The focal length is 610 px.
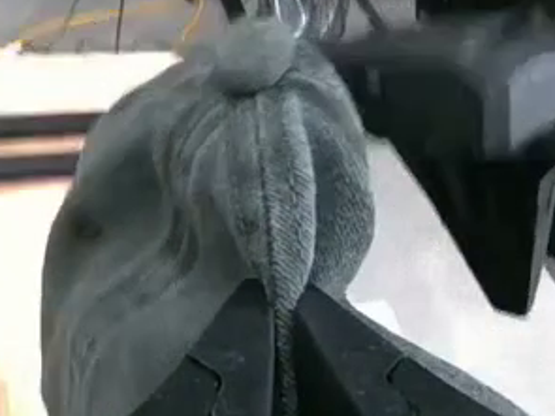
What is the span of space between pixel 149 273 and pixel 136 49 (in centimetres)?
210.6

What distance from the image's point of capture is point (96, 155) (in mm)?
129

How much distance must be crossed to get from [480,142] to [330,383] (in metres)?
0.065

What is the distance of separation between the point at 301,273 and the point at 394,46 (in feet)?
0.177

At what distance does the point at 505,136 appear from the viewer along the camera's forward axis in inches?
4.65

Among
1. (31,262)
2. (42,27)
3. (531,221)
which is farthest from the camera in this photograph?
(42,27)

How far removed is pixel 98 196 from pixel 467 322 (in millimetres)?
1669

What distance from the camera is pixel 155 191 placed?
11.9cm

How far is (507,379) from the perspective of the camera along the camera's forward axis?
159.4 cm

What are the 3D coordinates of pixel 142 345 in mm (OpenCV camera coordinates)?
(-25, 25, 111)

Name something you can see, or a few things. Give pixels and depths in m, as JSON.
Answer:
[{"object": "top button", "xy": [253, 48], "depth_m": 0.114}, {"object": "crown", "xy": [260, 266], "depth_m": 0.098}, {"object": "olive hat", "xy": [198, 217], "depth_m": 0.110}]

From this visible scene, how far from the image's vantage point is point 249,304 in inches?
3.63

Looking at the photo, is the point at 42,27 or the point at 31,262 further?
the point at 42,27

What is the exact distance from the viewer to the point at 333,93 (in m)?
0.115

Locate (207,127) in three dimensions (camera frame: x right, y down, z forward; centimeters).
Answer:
(-1.3, -1.5, 11.1)

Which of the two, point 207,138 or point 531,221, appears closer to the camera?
point 207,138

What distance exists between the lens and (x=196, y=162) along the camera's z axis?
0.111 metres

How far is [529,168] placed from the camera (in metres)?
0.167
